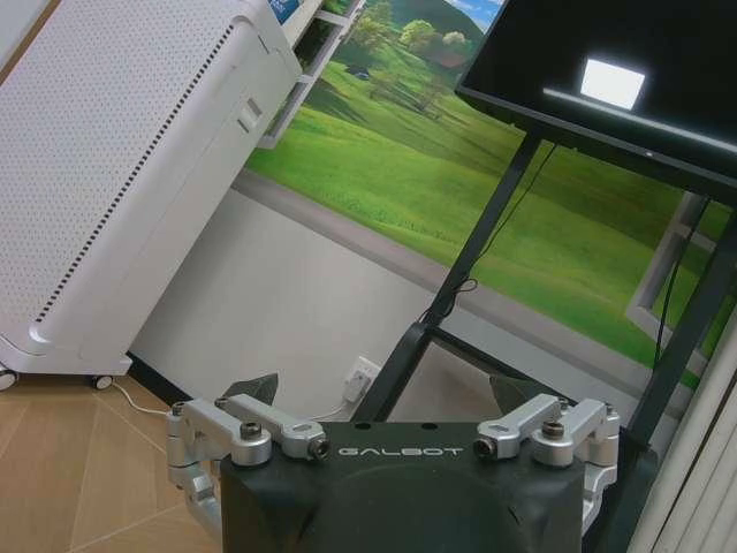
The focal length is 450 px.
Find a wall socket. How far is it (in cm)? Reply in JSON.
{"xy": [362, 375], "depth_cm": 124.0}
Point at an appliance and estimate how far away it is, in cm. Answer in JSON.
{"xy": [139, 104], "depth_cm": 102.8}
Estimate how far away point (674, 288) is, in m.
1.148
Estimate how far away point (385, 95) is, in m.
1.457
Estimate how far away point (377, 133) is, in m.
1.433
